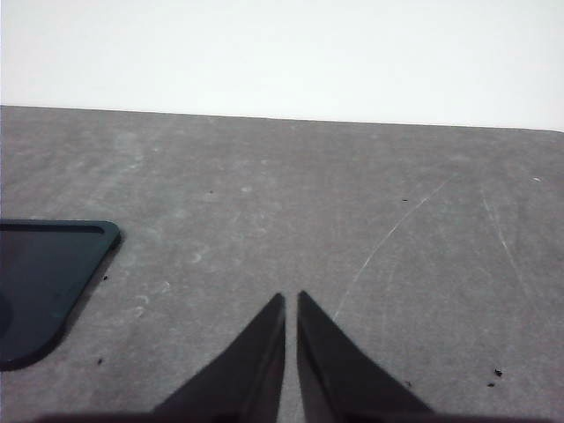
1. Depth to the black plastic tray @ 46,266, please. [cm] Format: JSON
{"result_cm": 32.8}
